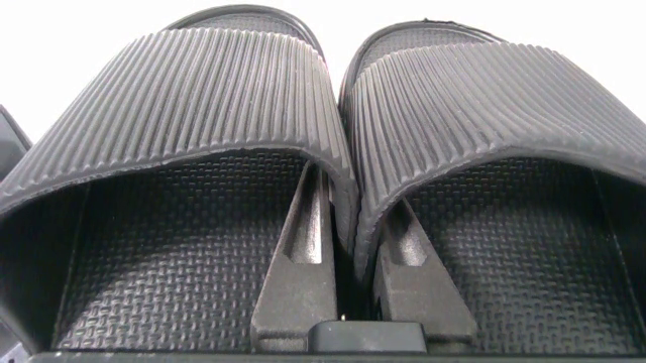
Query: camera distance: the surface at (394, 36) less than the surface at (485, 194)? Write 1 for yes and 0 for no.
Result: 0
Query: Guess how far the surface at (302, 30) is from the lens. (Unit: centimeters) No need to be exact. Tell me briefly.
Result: Somewhere near 15 cm.
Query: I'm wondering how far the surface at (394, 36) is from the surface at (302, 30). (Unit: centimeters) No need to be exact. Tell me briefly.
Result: ~4 cm
